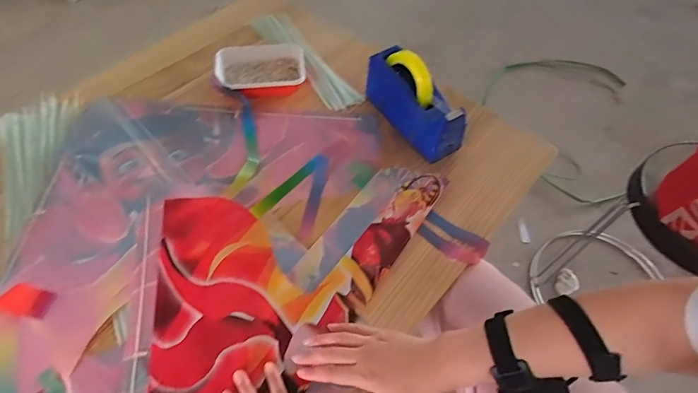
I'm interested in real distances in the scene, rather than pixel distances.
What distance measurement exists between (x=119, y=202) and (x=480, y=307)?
0.56 m

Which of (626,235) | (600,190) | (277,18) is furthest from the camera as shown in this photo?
(600,190)

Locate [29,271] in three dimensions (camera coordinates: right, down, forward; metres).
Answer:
(-0.443, 0.104, 0.571)

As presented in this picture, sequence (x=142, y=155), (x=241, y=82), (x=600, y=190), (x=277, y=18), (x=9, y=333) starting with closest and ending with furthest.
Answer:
(x=9, y=333) < (x=142, y=155) < (x=241, y=82) < (x=277, y=18) < (x=600, y=190)

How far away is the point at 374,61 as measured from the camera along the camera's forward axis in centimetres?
73.1

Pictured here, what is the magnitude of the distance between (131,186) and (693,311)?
0.70 metres

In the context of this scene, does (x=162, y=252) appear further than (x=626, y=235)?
No

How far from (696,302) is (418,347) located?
251 mm

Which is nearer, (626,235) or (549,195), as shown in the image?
(626,235)

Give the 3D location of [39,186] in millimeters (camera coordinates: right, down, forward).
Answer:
(-486, -16, 647)

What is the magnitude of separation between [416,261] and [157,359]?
1.228 ft

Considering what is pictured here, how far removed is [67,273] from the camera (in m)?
0.57

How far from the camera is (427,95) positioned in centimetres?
67.0

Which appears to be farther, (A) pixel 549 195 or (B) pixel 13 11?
(B) pixel 13 11

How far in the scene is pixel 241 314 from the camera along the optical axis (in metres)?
0.55

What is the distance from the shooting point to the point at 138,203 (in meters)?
0.63

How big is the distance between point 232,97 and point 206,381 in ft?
1.60

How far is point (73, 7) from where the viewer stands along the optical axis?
6.127 feet

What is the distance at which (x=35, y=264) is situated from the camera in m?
0.58

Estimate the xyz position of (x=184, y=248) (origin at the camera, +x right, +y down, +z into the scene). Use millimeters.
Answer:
(-237, 75, 592)

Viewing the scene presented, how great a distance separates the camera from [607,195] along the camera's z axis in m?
1.19

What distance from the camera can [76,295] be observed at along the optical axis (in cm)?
56.2

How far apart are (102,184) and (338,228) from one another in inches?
15.10
